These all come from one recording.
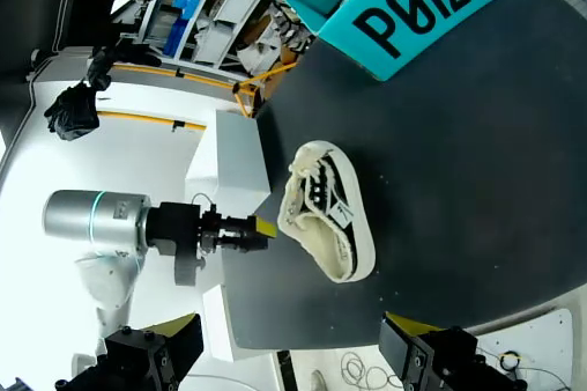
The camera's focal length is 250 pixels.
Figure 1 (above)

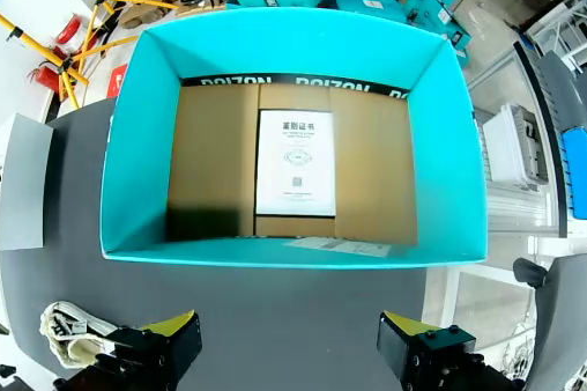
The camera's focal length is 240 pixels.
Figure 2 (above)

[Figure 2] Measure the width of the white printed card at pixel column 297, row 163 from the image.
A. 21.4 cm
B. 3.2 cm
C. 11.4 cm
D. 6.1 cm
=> C. 11.4 cm
